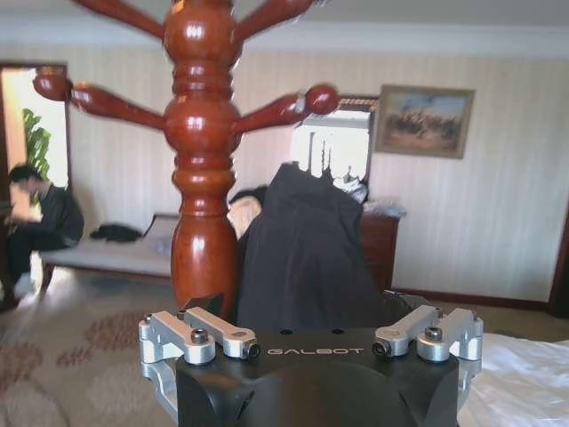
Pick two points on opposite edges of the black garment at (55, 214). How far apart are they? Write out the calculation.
Physical size: about 39.2 cm
Edges: (50, 232), (64, 189)
Size in the image = sqrt((64 - 50)^2 + (232 - 189)^2) = 45 px
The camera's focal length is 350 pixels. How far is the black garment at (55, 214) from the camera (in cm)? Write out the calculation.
Depth = focal length * physical size / size in the image = 350 * 39.2 / 45 = 304.9 cm
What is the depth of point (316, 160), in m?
3.363
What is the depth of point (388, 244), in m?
2.969
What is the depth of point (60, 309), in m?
2.807
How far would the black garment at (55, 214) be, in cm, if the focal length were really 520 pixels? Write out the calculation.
Depth = focal length * physical size / size in the image = 520 * 39.2 / 45 = 453.0 cm
